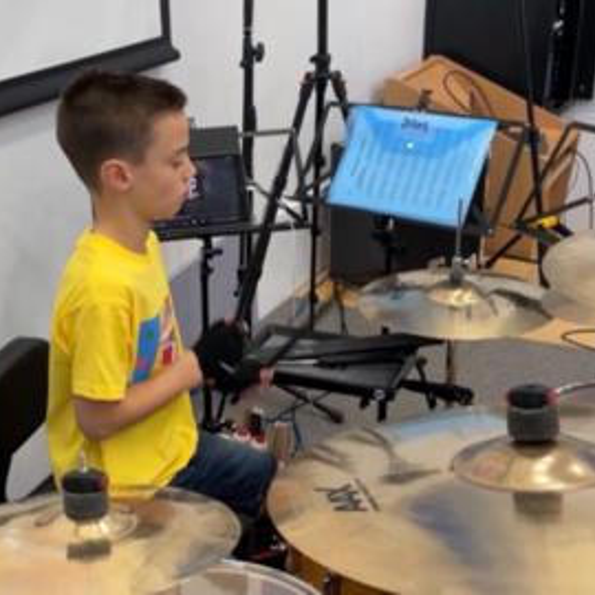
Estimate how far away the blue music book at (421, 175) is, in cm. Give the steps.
Edge pixels: (343, 148), (481, 176)
Physical size ≈ 27.9 cm
Apparent size = √((481 − 343)² + (176 − 148)²) = 141 px
Focal length ≈ 1110 px
Depth = focal length × physical size / apparent size = 1110 × 27.9 / 141 = 219.6 cm
